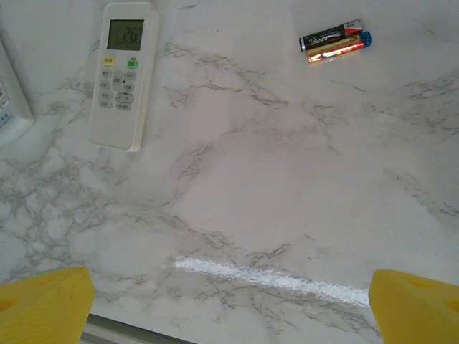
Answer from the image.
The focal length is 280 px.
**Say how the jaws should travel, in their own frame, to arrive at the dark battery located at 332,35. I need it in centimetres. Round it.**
Right 7 cm, up 8 cm and forward 15 cm

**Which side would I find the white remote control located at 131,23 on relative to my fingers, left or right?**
Left

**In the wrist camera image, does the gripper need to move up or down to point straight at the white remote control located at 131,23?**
Up

